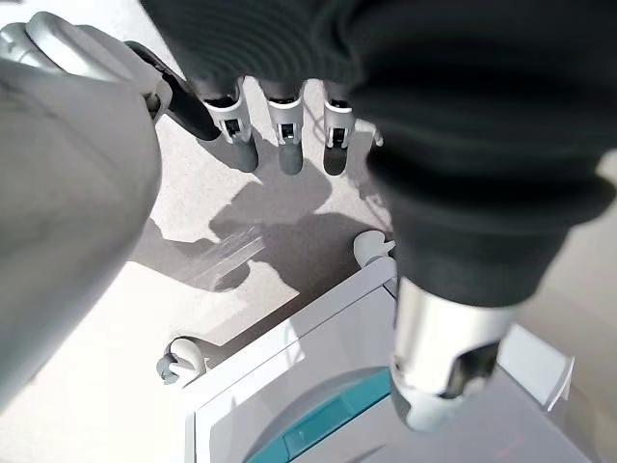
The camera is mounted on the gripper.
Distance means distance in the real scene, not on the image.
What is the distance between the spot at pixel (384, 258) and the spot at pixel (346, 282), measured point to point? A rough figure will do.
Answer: ~11 centimeters.
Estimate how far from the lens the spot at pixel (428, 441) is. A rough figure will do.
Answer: ~38 centimeters.
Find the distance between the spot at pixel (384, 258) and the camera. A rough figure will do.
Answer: ~70 centimeters.
